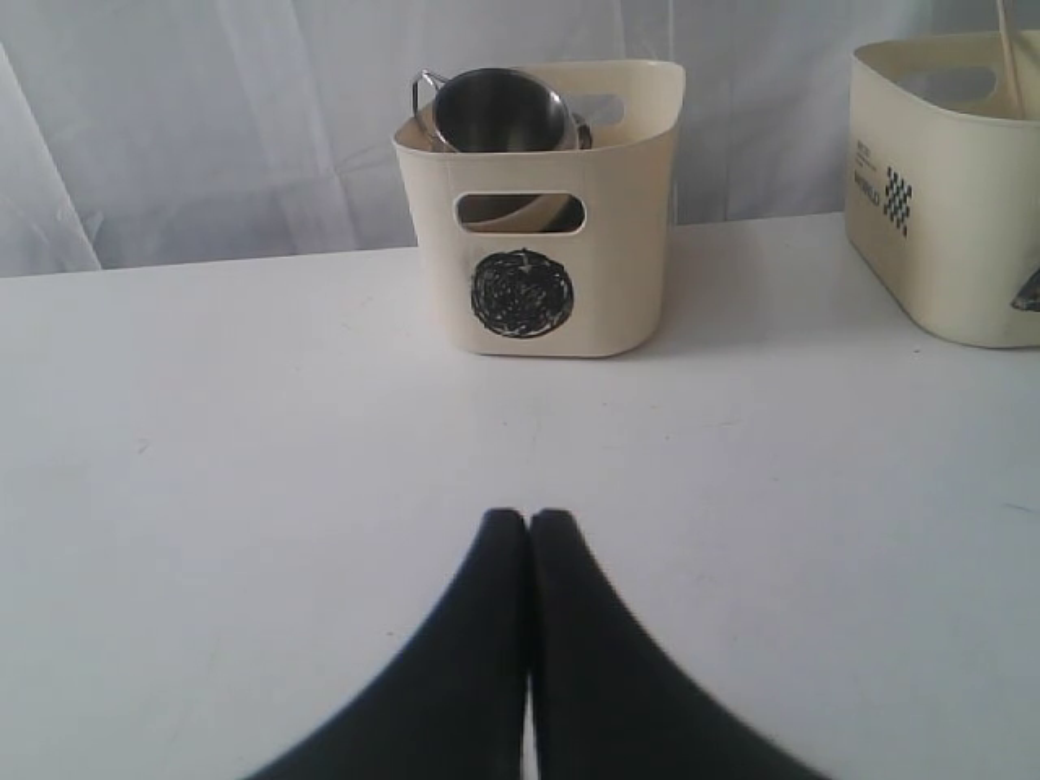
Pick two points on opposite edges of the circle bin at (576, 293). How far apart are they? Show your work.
Actual size ≈ 15.6 cm
Edge pixels: (410, 203), (666, 210)
Apparent size = √((666 - 410)² + (210 - 203)²) = 256 px
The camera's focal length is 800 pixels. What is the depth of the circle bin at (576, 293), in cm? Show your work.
Depth = focal length · actual size / apparent size = 800 · 15.6 / 256 = 48.8 cm
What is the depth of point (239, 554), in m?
0.393
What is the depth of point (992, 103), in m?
0.616
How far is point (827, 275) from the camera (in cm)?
60.1
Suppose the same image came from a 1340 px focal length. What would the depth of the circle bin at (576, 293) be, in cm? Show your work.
Depth = focal length · actual size / apparent size = 1340 · 15.6 / 256 = 81.7 cm
